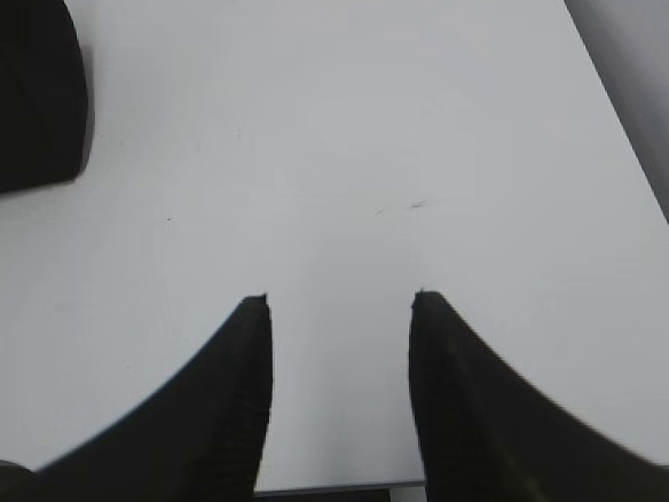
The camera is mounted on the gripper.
the bag at (x=26, y=84) depth	333 mm
distance camera to the spot at pixel (x=331, y=460)	303 mm
the spot at pixel (x=156, y=7) depth from viewpoint	484 mm
distance the spot at pixel (x=156, y=7) to the bag at (x=26, y=84)	190 mm
distance from camera to the spot at pixel (x=472, y=320)	329 mm
depth of the spot at pixel (x=411, y=14)	460 mm
the spot at pixel (x=182, y=32) distance from viewpoint	467 mm
camera range to the spot at pixel (x=544, y=140)	389 mm
